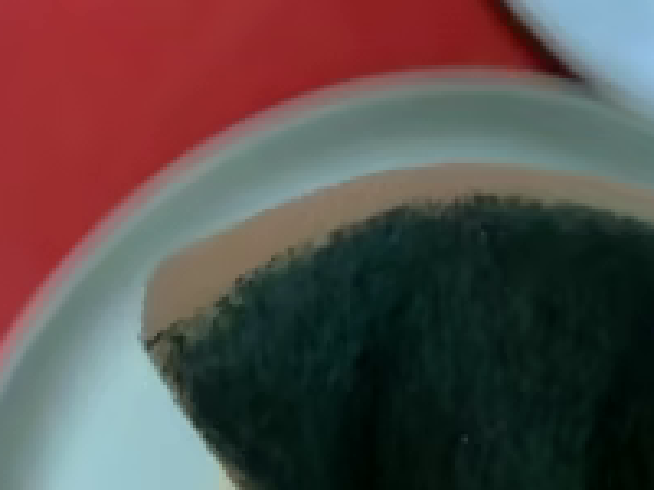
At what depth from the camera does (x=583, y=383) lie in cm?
8.0

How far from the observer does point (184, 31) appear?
199mm

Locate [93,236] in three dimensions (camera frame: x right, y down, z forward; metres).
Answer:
(-0.039, -0.001, 0.193)

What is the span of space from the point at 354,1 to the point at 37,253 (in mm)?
74

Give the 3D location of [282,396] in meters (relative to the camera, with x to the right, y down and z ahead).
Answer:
(-0.003, 0.011, 0.081)

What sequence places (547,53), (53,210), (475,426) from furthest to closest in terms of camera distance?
1. (547,53)
2. (53,210)
3. (475,426)

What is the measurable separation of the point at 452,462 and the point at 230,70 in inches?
5.27

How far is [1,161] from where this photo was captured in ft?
0.624

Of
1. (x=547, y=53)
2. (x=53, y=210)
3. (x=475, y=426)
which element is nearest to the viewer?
(x=475, y=426)

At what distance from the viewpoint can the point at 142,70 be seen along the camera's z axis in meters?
0.197

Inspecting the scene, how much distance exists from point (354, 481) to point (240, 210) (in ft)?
0.399

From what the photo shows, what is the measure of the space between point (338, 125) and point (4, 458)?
0.268 ft

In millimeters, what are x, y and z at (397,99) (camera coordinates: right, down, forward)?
(14, -28, 205)

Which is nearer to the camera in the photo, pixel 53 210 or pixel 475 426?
pixel 475 426

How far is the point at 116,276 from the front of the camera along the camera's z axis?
0.634 ft

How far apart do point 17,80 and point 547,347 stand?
0.135 m

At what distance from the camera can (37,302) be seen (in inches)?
7.50

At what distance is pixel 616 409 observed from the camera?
8.0 centimetres

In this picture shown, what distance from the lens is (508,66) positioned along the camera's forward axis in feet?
0.710

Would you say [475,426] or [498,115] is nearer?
[475,426]

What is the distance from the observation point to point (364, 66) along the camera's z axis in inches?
8.17
